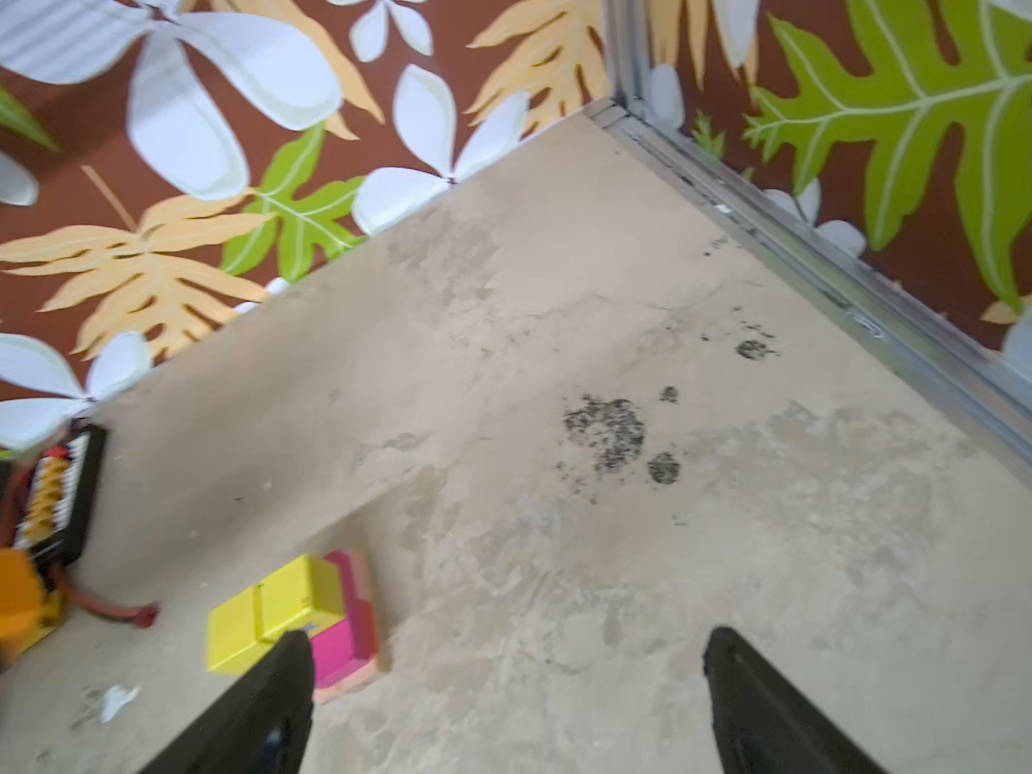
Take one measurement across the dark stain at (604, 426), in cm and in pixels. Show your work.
Physical size: about 5.2 cm
Endpoints: (583, 400), (632, 460)
Size in the image = sqrt((632 - 583)^2 + (460 - 400)^2) = 77 px
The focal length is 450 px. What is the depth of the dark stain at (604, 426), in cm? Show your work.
Depth = focal length * physical size / size in the image = 450 * 5.2 / 77 = 30.4 cm
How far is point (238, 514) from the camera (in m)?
0.366
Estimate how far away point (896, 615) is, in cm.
20.9
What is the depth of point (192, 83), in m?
0.389
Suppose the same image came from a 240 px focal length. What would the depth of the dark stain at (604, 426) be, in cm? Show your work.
Depth = focal length * physical size / size in the image = 240 * 5.2 / 77 = 16.2 cm
